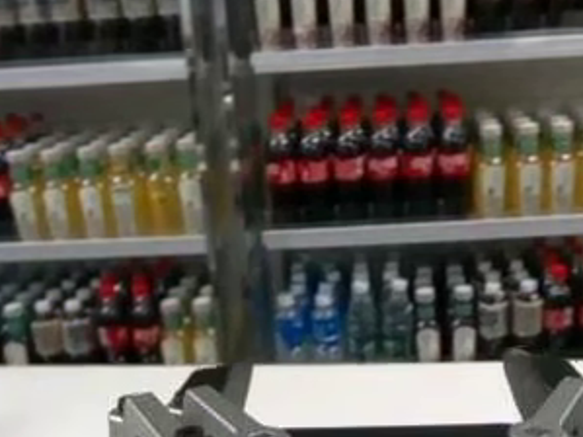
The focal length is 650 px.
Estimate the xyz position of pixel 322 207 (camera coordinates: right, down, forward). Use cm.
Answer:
(6.9, -2.2, 135.1)

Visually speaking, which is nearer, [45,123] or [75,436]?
[75,436]

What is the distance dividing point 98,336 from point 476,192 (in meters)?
0.878

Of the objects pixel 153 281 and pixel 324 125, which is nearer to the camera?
pixel 324 125

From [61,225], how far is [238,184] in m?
0.423

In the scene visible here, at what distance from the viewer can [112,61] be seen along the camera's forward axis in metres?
1.350

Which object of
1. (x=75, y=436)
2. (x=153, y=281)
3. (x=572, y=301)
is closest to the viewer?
(x=75, y=436)

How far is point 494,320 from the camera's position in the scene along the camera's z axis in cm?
130.7

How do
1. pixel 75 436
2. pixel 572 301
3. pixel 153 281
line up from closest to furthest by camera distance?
1. pixel 75 436
2. pixel 572 301
3. pixel 153 281

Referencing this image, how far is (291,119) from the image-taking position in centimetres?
133.2

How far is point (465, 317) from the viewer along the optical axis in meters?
1.326

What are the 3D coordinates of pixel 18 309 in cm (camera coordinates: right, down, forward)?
(-59.3, 20.0, 148.8)

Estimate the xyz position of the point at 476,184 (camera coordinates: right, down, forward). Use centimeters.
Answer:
(38.2, -7.0, 129.6)

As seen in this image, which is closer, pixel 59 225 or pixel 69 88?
pixel 59 225

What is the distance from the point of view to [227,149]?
1.235 m

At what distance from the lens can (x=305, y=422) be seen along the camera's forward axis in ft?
1.733

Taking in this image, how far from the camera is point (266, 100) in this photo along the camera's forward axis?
55.73 inches

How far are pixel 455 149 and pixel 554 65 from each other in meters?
0.451

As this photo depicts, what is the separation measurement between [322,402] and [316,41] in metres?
0.915

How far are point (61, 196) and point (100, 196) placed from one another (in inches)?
3.24

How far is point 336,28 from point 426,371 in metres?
0.871

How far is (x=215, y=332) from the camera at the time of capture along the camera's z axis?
1.373m

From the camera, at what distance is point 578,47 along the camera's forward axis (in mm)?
1184
